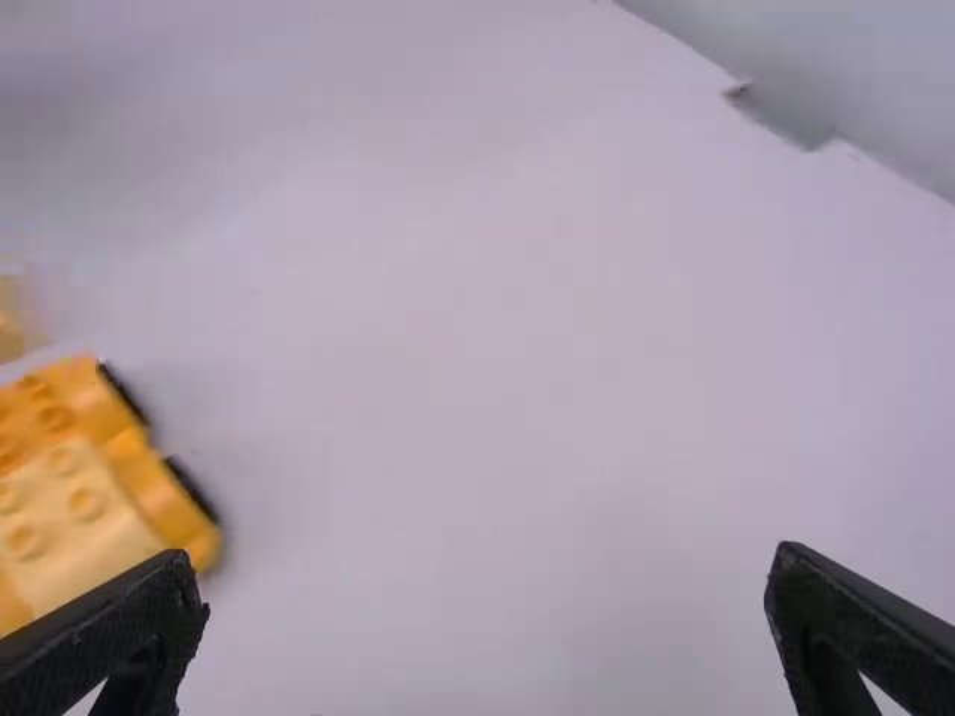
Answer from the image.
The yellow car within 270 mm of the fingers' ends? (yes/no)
yes
